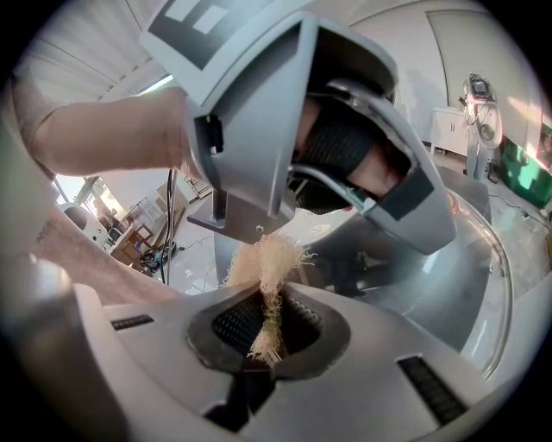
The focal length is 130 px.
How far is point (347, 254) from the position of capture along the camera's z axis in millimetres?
136

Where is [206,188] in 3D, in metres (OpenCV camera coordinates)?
(-2.051, -0.871, 3.570)

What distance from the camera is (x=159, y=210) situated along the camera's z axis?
309.5cm

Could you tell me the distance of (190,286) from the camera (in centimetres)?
140.7

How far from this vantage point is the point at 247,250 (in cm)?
9.9

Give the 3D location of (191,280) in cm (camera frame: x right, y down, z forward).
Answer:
(-111.2, 84.3, 146.1)

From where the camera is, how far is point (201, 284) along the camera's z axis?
4.602 ft

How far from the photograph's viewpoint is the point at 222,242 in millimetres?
243

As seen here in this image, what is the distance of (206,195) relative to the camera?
364.0 centimetres

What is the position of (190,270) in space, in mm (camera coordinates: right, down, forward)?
(-1213, 752, 1586)

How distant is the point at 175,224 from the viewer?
2.636 meters

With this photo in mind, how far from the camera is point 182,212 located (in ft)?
10.443
